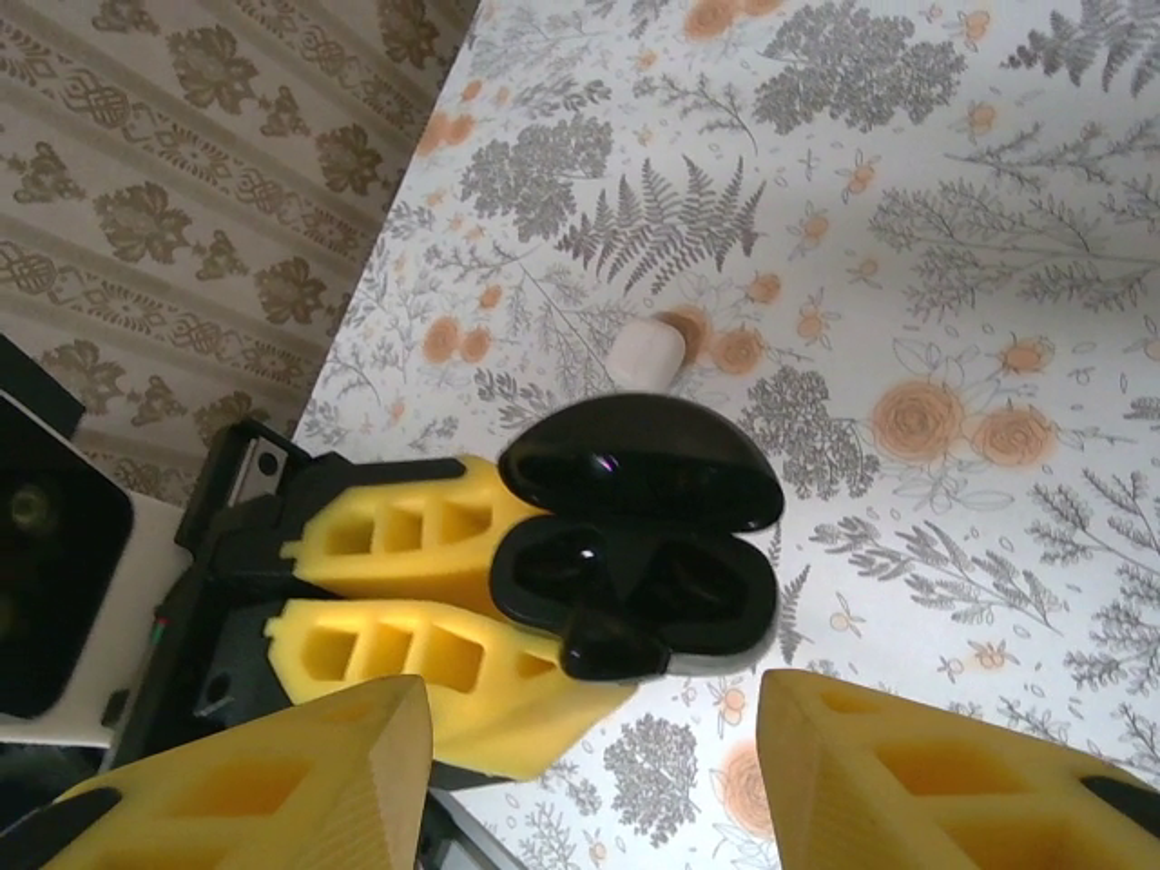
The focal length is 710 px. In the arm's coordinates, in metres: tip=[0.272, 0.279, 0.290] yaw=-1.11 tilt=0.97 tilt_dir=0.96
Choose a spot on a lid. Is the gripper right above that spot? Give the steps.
Lid: at (626, 454)
Going straight down, the gripper lands at: (653, 703)
Offset right in the image: about 0.003 m
Offset up in the image: about 0.037 m
Image right, in the arm's axes = (cos(yaw), sin(yaw)) = (cos(-1.11), sin(-1.11)) = (0.445, -0.896)
Image up, in the arm's axes = (-sin(yaw), cos(yaw)) = (0.896, 0.445)
Move = offset right * image right + offset up * image up = 0.003 * (0.445, -0.896) + 0.037 * (0.896, 0.445) = (0.034, 0.014) m
Target = tip + move = (0.272, 0.279) + (0.034, 0.014) = (0.306, 0.293) m
Length of the move = sqrt(0.034^2 + 0.014^2) = 0.037 m
Lined up (within 0.02 m)? 0.037 >= 0.02, so no
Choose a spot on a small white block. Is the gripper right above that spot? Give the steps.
Small white block: at (646, 354)
Going straight down, the gripper lands at: (653, 703)
Offset right in the image: about -0.128 m
Offset up in the image: about 0.194 m
Image right, in the arm's axes = (cos(yaw), sin(yaw)) = (cos(-1.11), sin(-1.11)) = (0.445, -0.896)
Image up, in the arm's axes = (-sin(yaw), cos(yaw)) = (0.896, 0.445)
Move = offset right * image right + offset up * image up = -0.128 * (0.445, -0.896) + 0.194 * (0.896, 0.445) = (0.117, 0.201) m
Target = tip + move = (0.272, 0.279) + (0.117, 0.201) = (0.389, 0.480) m
Length of the move = sqrt(0.117^2 + 0.201^2) = 0.233 m
Lined up (within 0.02 m)? 0.233 >= 0.02, so no
